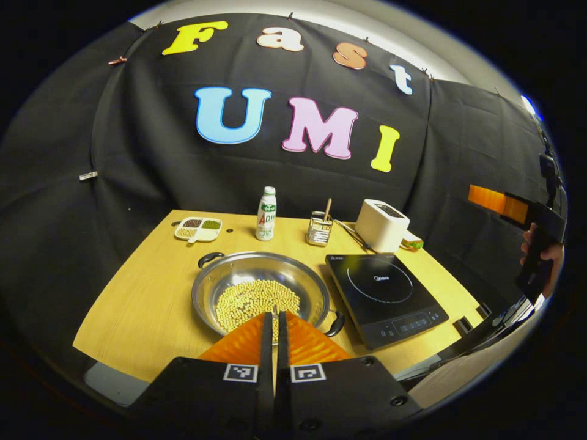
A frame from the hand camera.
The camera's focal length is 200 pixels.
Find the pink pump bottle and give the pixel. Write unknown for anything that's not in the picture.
unknown
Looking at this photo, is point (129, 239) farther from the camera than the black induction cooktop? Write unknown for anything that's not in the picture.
Yes.
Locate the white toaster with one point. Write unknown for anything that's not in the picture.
(382, 225)
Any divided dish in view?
Yes.
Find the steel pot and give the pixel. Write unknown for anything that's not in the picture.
(257, 287)
